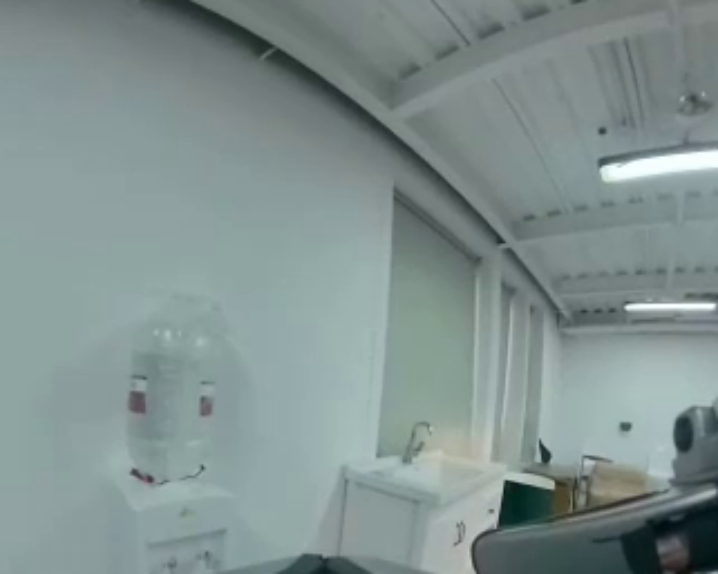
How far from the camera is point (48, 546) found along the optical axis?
0.556 metres

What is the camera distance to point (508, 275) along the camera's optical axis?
3635 mm

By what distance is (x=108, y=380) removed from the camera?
854mm

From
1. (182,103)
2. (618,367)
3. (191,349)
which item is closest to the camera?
(191,349)

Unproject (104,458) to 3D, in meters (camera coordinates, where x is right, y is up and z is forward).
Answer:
(-0.786, -0.481, 0.771)

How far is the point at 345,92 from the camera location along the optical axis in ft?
5.970

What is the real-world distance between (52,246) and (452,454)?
9.563 ft

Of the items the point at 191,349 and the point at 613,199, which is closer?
the point at 191,349

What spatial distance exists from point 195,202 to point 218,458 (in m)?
0.954

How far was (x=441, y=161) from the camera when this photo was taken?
2.341 meters

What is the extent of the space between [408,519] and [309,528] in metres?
0.457

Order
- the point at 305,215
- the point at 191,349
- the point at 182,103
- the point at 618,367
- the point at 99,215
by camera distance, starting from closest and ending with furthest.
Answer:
the point at 191,349, the point at 99,215, the point at 182,103, the point at 305,215, the point at 618,367

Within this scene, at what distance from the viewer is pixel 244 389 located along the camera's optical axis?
1.180m

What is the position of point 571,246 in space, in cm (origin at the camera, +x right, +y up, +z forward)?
(232.9, 54.7, 361.8)

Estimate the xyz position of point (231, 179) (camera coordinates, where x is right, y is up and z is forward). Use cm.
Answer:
(-49.4, 44.8, 134.3)

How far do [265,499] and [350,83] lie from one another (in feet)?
6.655

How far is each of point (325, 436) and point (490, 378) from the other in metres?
2.125

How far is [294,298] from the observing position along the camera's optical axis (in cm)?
144.8

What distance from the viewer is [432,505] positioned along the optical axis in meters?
1.165

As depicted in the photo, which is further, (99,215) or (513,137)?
(513,137)

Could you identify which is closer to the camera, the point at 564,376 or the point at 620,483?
the point at 620,483

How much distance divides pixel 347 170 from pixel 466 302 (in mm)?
1762

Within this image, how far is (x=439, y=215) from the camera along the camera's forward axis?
276.7 centimetres
